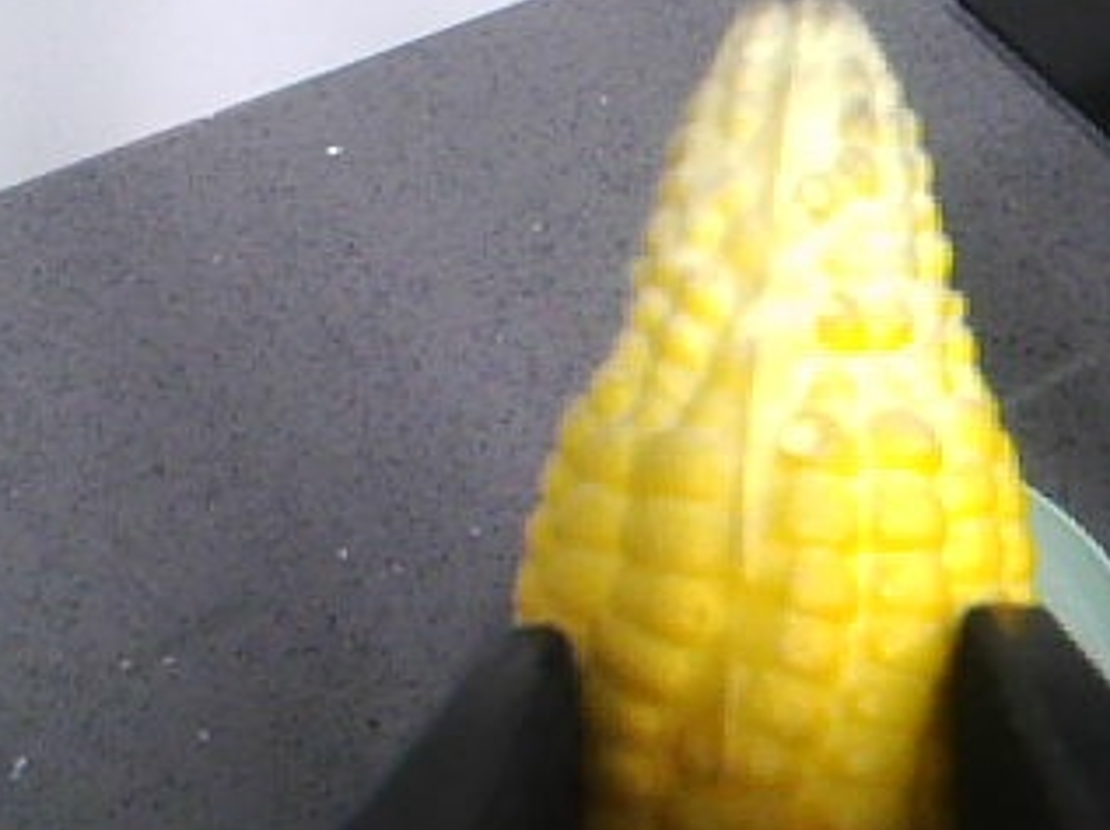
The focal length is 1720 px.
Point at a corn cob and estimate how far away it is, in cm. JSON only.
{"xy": [782, 502], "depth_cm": 11.3}
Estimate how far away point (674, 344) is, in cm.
12.1
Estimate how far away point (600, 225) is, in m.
0.727
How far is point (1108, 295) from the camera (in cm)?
69.9
